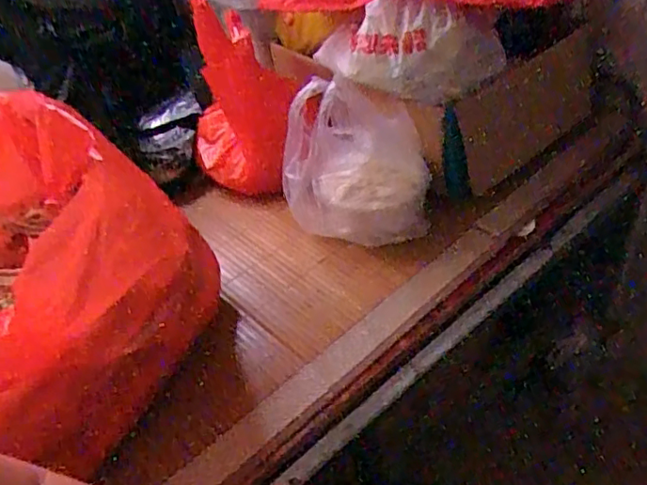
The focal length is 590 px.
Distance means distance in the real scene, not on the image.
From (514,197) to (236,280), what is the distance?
0.39 meters

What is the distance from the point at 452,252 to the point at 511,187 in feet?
0.39

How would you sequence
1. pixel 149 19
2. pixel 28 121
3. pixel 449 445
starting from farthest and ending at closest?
pixel 149 19
pixel 449 445
pixel 28 121

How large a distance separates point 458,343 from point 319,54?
446mm

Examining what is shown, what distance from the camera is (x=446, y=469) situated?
64.9cm

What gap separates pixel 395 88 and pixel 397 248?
8.03 inches

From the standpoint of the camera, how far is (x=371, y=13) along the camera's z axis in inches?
28.46

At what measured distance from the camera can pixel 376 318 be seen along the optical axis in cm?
70.0

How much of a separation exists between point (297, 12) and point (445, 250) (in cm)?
40.5

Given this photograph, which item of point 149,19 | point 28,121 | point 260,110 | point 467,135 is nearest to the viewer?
point 28,121

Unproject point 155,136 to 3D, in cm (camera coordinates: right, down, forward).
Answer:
(-27.9, -17.6, 100.2)

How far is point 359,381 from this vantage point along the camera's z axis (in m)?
0.65

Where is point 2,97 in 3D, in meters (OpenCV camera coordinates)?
(-0.321, -0.145, 0.610)

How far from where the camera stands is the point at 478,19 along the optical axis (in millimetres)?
656

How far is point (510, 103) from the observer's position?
72.8 cm

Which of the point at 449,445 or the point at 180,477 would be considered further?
the point at 449,445

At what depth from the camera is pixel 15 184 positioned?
0.64 meters

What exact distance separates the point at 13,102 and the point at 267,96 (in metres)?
0.44

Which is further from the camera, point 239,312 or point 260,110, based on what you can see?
point 260,110

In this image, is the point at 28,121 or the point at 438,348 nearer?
the point at 28,121

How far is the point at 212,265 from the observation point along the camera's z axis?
28.87 inches

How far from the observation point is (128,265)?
685 millimetres

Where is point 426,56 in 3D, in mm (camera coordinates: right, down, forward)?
(123, -222, 701)
